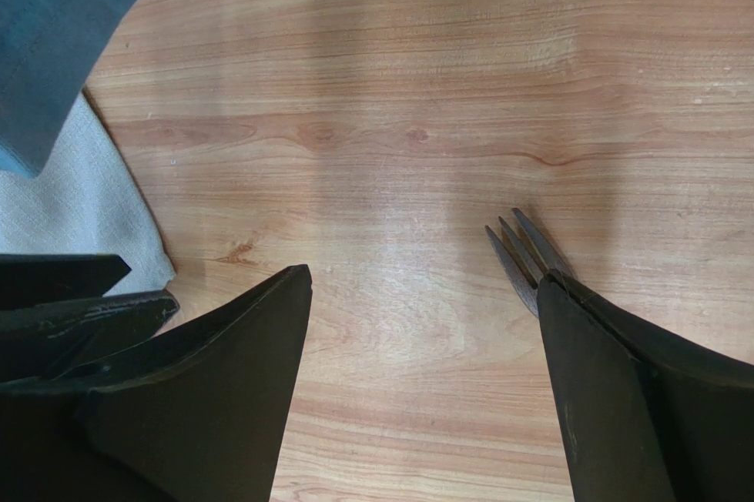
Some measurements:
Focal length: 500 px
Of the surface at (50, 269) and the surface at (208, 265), the surface at (208, 265) is lower.
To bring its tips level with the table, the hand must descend 3.0 inches.
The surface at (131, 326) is 2.0 inches above the table.
